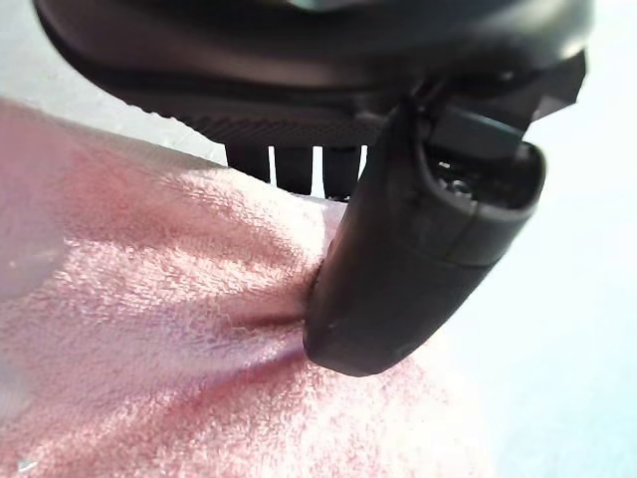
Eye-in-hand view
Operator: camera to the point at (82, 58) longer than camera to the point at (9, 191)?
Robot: No.
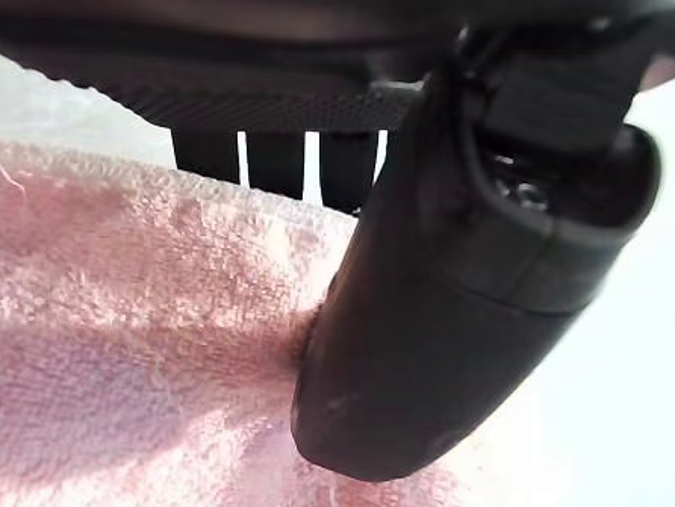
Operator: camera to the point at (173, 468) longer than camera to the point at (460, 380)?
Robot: Yes.
